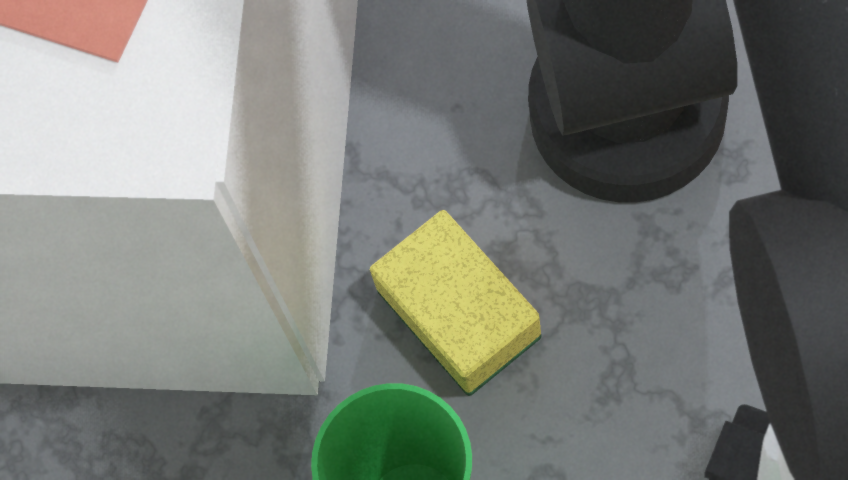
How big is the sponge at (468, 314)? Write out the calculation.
Real span ≈ 9.2 cm
Edge pixels: (403, 240), (510, 363)
Span in pixels = √((510 − 403)² + (363 − 240)²) = 163 px
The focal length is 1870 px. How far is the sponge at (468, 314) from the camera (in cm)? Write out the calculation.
Depth = focal length × real span ÷ span in pixels = 1870 × 9.2 ÷ 163 = 105.5 cm
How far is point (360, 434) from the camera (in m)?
0.986
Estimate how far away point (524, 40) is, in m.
1.138
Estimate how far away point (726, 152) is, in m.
1.101
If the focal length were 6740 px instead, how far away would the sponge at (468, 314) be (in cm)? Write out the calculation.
Depth = focal length × real span ÷ span in pixels = 6740 × 9.2 ÷ 163 = 380.4 cm
